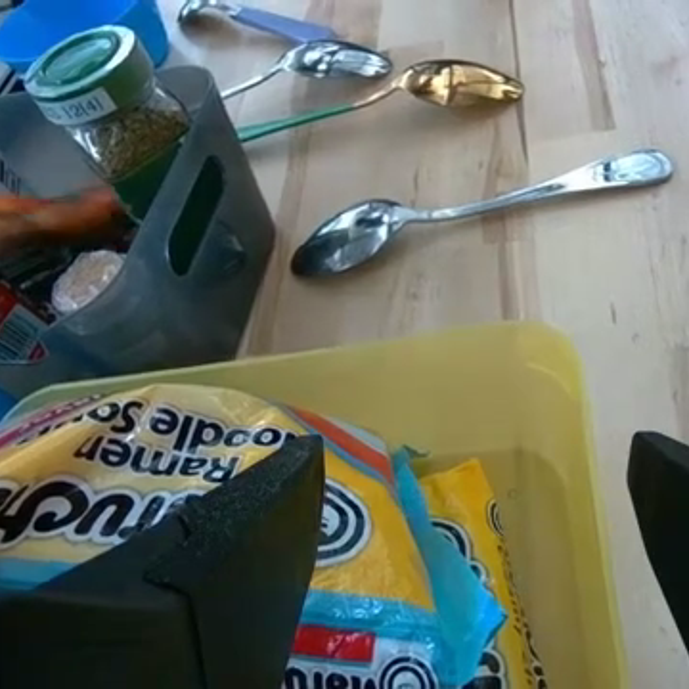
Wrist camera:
Input: If you stuck a marker halfway between the green-lidded jar and the gold spoon near (448, 83), which side of the marker would the gold spoon near (448, 83) be on, left or right?
Output: right
Input: If the camera image is displayed rotated a half-turn, which side, left or right, would the green-lidded jar be on relative to the silver spoon near (351, 238)?
Output: right
Input: Moving straight at a fixed speed, which of the gold spoon near (448, 83) or the green-lidded jar would take the camera more seconds to touch?
Output: the gold spoon
Input: Suppose someone pokes the gold spoon near (448, 83) so it slides right in the picture; does it go toward the centre or away from the centre of the frame?
Output: away from the centre
Input: Using a depth slice that isolates whichever of the green-lidded jar and the gold spoon near (448, 83) is nearer, would the slice contain the gold spoon near (448, 83)?
Output: no
